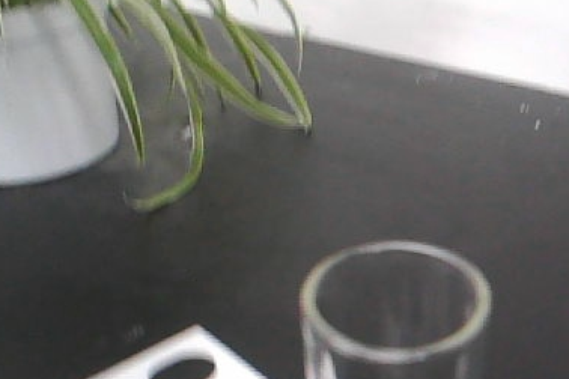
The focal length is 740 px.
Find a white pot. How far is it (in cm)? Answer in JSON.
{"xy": [17, 110], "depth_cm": 55.6}
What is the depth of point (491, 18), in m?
0.75
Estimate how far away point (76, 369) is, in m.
0.41
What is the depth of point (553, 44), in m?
0.72
